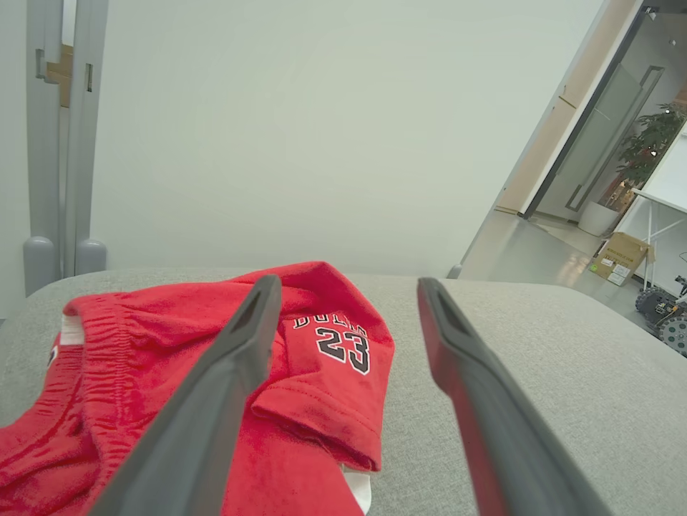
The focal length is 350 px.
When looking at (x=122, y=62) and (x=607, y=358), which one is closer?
(x=122, y=62)

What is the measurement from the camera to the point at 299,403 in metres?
0.167

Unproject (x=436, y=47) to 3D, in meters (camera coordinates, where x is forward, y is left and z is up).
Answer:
(0.682, -0.182, 0.411)

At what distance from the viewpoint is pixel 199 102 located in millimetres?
538

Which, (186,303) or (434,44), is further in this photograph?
(434,44)

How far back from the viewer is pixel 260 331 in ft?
0.292

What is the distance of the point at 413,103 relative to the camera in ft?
2.379

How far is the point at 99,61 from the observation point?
454 millimetres

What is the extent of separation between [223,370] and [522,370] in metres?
0.429

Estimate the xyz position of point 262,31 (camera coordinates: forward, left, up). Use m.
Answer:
(0.528, 0.125, 0.347)

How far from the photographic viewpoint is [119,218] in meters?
0.568

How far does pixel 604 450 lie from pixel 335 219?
0.590m

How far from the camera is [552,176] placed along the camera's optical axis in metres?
3.488

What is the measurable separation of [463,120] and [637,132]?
413.4cm

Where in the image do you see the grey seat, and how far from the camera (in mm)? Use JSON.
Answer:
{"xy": [557, 373], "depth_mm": 441}

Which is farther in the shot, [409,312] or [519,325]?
[519,325]

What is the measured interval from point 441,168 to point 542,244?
2.689 metres

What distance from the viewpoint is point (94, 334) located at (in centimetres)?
16.1
